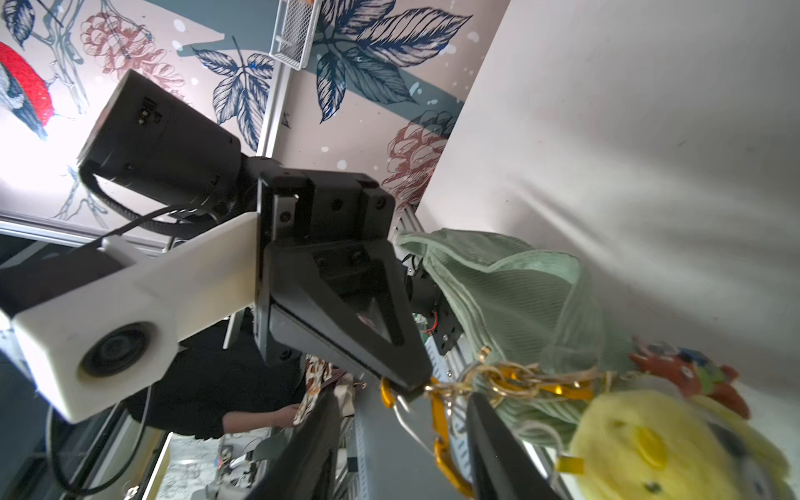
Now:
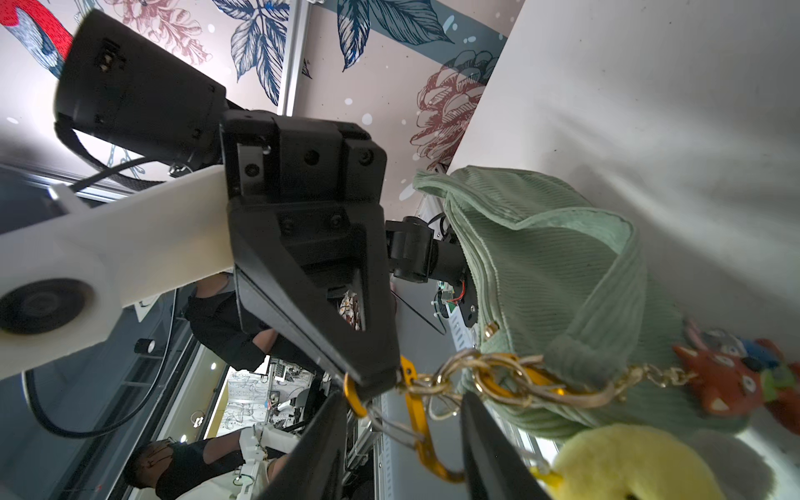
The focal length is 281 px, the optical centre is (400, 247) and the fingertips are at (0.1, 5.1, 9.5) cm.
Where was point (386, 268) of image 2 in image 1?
[403, 295]
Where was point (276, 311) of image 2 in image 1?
[318, 339]
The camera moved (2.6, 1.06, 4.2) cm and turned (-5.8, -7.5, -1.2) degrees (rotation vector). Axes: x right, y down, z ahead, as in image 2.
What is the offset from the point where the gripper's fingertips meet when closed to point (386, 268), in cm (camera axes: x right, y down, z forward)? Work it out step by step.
In image 1: (403, 295)
Lens distortion: small
Corrected for the turn = (403, 295) rotated by (5.8, 7.5, 1.2) degrees = (439, 267)
Disparity in x = 439 - 386 = 53 px
Pixels from centre = 439 - 400 = 39 px
Depth = (focal length * move right - pixels from centre * move ahead) / disparity = (281 * 2.6 - 39 * 4.2) / 53 = (730.6 - 163.8) / 53 = 566.8 / 53 = 10.7 cm
Right of the camera = (x - centre x) * depth / focal length = (386 - 400) * 10.7 / 281 = -0.5 cm
Down from the camera = (y - centre y) * depth / focal length = (268 - 247) * 10.7 / 281 = 0.8 cm
From the fingertips = (right, down, depth) - fingertips = (-0.5, 0.8, 10.7) - (0.1, 5.1, 9.5) = (-0.6, -4.3, 1.2) cm
Between the fingers? no
